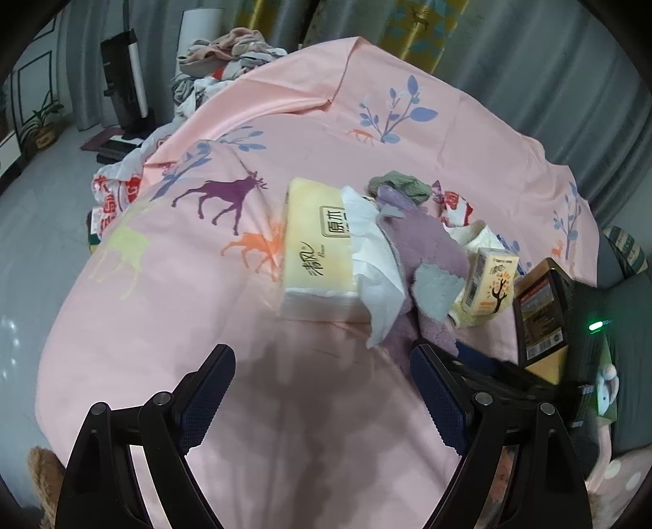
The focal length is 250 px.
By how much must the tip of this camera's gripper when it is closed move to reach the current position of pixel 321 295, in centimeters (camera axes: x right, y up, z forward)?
(-0.1, 2.3, 3.4)

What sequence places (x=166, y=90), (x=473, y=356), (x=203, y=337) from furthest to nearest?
(x=166, y=90) > (x=473, y=356) > (x=203, y=337)

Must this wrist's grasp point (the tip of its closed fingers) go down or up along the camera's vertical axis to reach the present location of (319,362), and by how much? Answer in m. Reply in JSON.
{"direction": "down", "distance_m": 0.029}

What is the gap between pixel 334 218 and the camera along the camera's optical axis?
0.638 ft

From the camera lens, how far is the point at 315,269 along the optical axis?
6.57 inches

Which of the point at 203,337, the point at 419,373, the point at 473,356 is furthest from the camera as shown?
the point at 473,356

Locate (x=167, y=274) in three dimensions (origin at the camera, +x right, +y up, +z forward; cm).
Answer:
(-12.9, 0.3, 18.0)

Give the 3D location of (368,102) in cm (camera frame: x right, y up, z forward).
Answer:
(9.7, 38.2, 44.2)

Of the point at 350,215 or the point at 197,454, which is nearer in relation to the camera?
the point at 197,454

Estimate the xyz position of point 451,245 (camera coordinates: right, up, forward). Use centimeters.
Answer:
(13.3, 3.4, 23.5)

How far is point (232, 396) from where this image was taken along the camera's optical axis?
0.149 metres

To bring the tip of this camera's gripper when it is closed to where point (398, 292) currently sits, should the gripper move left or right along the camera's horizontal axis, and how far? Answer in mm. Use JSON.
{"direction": "right", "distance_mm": 56}

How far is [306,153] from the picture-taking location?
341 millimetres

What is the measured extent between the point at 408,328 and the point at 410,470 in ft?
0.414

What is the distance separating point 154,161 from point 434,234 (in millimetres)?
555

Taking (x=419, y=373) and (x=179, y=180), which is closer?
(x=419, y=373)

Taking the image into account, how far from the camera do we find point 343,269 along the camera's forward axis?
17.0 cm

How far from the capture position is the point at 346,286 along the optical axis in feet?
0.543

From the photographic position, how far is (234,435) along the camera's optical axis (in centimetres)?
13.4

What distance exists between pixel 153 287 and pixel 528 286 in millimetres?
455

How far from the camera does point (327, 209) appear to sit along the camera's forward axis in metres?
0.200

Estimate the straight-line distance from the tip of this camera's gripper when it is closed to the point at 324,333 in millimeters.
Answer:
69

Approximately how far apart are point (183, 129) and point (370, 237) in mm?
478

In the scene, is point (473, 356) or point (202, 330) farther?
point (473, 356)

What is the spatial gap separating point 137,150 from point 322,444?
0.629 metres

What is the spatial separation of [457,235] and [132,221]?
0.395 m

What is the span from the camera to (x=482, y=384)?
117mm
